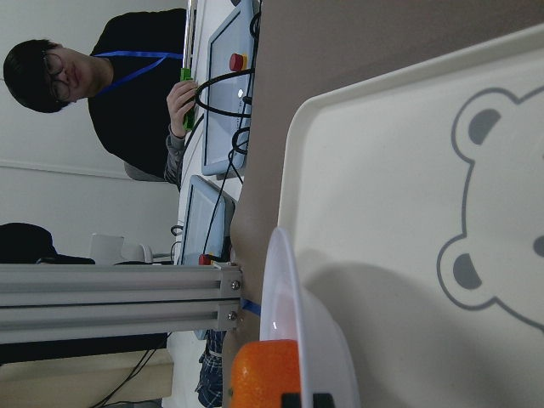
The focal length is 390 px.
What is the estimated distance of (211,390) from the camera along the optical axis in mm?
674

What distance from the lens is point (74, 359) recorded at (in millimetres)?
991

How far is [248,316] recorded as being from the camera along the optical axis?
395mm

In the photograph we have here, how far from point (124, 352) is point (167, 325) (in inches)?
31.32

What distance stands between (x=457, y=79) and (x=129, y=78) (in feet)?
3.80

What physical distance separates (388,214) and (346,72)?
0.11 metres

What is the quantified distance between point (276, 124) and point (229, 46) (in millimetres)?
456

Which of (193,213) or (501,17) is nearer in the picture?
(501,17)

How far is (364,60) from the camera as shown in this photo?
26.8 centimetres

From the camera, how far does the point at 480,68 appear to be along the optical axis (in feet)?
0.61

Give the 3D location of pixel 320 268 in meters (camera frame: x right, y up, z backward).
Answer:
(0.036, -0.049, -0.293)

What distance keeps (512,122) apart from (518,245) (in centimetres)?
5.4

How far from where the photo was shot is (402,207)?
0.23 m

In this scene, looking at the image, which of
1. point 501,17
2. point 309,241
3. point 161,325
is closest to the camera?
point 501,17

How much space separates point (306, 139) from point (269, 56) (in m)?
0.13

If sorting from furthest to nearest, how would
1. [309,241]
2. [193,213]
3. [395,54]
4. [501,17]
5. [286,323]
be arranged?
[193,213] > [309,241] > [286,323] > [395,54] > [501,17]

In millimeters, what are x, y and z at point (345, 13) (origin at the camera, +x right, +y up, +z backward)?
(54, 140, -290)

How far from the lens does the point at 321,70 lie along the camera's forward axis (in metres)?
0.31

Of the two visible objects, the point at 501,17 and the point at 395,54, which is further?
the point at 395,54

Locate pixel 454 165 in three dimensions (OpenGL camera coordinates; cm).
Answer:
(9.1, 1.9, -19.8)

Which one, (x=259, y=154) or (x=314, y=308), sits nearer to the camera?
(x=314, y=308)

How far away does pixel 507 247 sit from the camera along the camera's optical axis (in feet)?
0.56

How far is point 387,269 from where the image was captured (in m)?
0.23
